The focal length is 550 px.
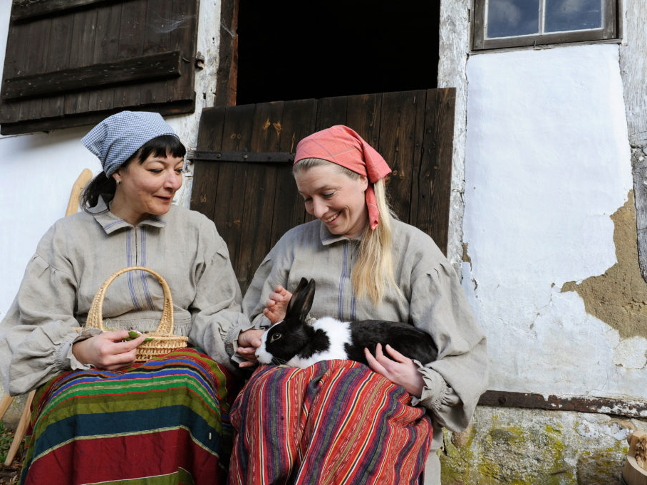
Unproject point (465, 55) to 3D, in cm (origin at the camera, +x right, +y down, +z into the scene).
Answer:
(82, -108, 316)

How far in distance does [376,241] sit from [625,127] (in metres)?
1.49

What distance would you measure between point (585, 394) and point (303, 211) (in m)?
1.79

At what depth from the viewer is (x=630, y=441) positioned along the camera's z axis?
2421mm

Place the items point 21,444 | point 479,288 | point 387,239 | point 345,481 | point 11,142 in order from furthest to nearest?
1. point 11,142
2. point 21,444
3. point 479,288
4. point 387,239
5. point 345,481

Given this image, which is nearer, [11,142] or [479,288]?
[479,288]

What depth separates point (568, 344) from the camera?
2.74 metres

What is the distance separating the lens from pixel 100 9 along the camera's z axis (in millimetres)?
4089

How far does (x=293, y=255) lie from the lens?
2575 mm

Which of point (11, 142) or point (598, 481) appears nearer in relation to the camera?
point (598, 481)

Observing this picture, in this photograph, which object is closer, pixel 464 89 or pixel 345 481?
pixel 345 481

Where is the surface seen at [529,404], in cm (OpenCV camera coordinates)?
(103, 80, 273)

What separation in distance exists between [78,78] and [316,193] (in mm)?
2571

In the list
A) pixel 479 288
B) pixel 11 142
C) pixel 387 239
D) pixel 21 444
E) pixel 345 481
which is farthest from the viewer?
pixel 11 142

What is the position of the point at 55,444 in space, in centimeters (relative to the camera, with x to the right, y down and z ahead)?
(-97, 73, 198)

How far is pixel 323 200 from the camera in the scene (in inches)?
92.3

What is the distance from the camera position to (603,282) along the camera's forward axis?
2.71 meters

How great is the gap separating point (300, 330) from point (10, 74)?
3.57 m

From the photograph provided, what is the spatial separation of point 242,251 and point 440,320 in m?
1.62

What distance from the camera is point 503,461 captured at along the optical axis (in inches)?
108

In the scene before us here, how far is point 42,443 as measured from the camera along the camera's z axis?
6.48 feet

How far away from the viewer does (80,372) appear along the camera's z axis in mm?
2130

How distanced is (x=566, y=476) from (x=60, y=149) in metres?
3.99
